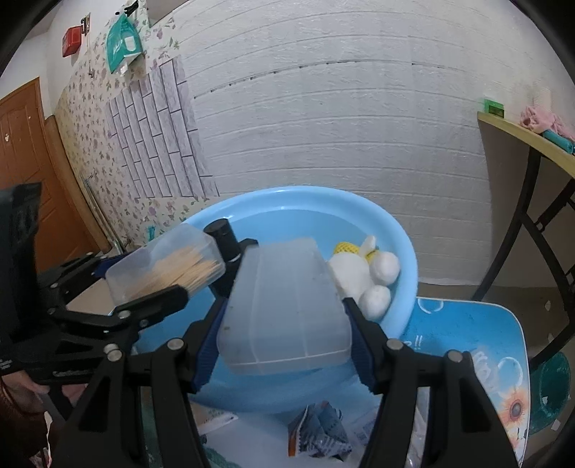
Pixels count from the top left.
- measured depth of the crumpled printed wrapper at x=320, y=428: 10.9 centimeters
- the frosted plastic box at x=288, y=306 depth (from camera): 10.4 centimeters
- relative depth the surface at x=244, y=209 wrt the round blue basin at x=403, y=245: 13.1 centimeters
- distance camera to the surface at x=105, y=242: 156.9 centimeters
- the surface at x=226, y=332-the surface at x=165, y=116 closer to camera: the surface at x=226, y=332
- the surface at x=322, y=144 depth: 58.5 centimeters
- the surface at x=185, y=342 depth from viewpoint: 7.3 centimeters
